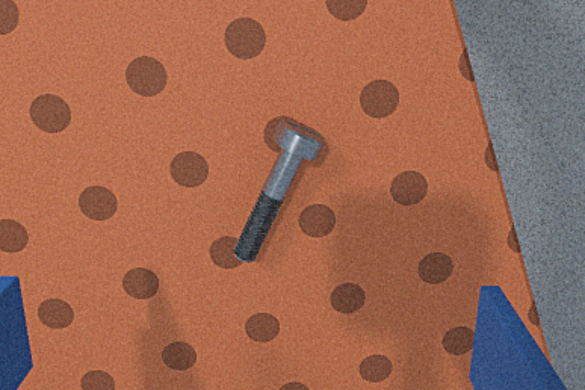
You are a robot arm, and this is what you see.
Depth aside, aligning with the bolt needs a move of 4 millimeters to the right and 12 millimeters up.
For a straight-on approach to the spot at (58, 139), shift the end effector 65 millimeters to the left and 22 millimeters up.
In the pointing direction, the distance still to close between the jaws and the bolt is 52 millimeters.
